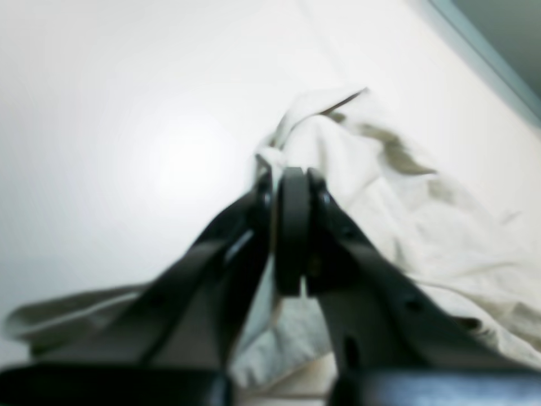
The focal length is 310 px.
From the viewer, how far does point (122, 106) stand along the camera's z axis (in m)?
0.217

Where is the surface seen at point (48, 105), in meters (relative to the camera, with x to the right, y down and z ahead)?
(-0.139, -0.061, 0.196)

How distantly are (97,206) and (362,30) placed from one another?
366 mm

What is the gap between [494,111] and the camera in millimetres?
479

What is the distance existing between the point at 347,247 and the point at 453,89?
0.475 meters

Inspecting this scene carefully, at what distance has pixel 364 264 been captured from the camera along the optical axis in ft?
0.240

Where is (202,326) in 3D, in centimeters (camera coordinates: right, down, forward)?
(-1.4, 2.6, 6.6)

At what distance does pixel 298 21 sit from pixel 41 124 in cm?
26.5

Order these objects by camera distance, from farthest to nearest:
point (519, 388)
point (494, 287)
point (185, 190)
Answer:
point (494, 287)
point (185, 190)
point (519, 388)

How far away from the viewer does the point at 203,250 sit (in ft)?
0.260

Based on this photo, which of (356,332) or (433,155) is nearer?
(356,332)

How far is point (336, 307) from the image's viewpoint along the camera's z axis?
0.282ft

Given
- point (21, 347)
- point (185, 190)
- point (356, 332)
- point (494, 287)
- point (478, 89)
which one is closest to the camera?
point (356, 332)

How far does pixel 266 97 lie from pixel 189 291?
23.9 centimetres

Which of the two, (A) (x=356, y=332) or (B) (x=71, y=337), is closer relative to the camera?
(A) (x=356, y=332)

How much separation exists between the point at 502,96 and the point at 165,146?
57.9cm

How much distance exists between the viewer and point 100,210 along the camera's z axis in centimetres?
18.9

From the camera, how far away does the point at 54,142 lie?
191mm

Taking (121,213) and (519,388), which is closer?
(519,388)

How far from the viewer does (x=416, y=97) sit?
0.388 m

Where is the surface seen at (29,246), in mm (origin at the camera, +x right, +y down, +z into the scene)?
(-130, 23, 169)

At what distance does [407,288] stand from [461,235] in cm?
32.1

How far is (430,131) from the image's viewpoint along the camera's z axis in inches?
14.87
